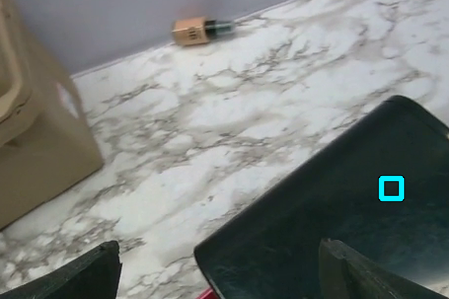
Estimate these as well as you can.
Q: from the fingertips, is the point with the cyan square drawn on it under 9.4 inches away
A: yep
